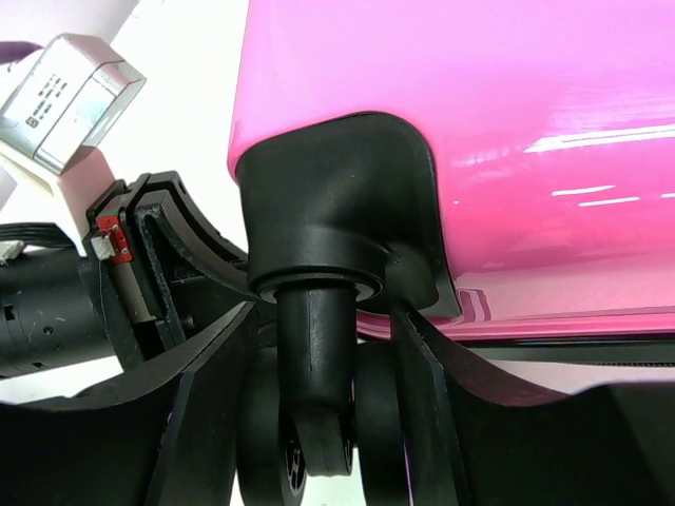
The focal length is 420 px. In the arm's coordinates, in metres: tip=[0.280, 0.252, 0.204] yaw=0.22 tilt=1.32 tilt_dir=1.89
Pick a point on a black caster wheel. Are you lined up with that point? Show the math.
Black caster wheel: pixel (316, 422)
Where the gripper would land, going straight down: (324, 309)
Error right in the picture ≈ 0.007 m
Error up in the picture ≈ -0.039 m
Picture right, in the arm's axes = (cos(yaw), sin(yaw)) = (cos(0.22), sin(0.22)) = (0.976, 0.218)
Picture up, in the arm's axes = (-sin(yaw), cos(yaw)) = (-0.218, 0.976)
Move = error right · picture right + error up · picture up = 0.007 · (0.976, 0.218) + (-0.039) · (-0.218, 0.976) = (0.015, -0.037) m
Goal = tip + move = (0.280, 0.252) + (0.015, -0.037) = (0.295, 0.215) m
Length of the move = √(0.015² + (-0.037)²) = 0.040 m
Lined up (within 0.02 m)? 0.040 ≥ 0.02, so no
